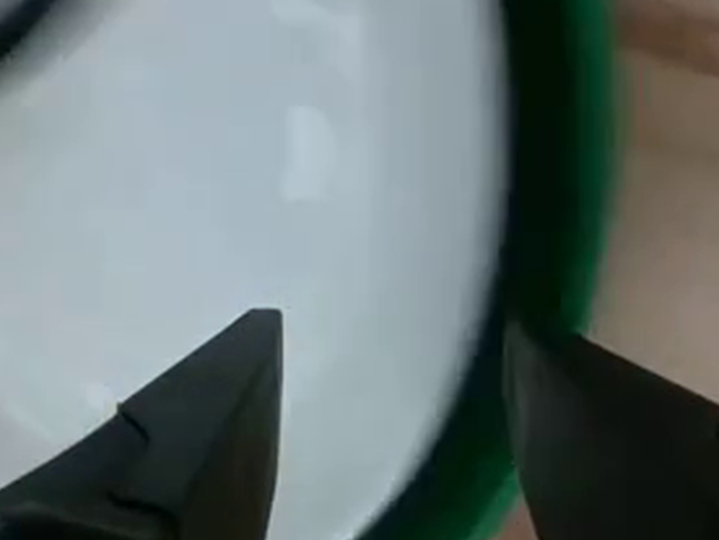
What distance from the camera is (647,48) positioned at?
5.90 inches

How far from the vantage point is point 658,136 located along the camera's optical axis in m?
0.154

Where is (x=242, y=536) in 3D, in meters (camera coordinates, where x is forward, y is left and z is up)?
(0.080, 0.011, -0.025)

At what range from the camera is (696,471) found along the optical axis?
68 millimetres

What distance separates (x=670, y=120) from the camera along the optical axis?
0.152m

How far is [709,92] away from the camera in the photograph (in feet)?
0.485

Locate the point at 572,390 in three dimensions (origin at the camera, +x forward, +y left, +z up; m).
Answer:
(0.085, -0.021, -0.012)

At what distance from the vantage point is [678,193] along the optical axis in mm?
156

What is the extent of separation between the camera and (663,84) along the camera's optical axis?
0.494 ft

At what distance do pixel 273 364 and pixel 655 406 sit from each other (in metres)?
0.038

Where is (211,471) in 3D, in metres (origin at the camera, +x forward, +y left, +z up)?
(0.067, 0.012, -0.016)

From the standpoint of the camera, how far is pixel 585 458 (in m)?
0.083

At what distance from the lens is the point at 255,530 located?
87mm

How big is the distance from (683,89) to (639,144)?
12mm
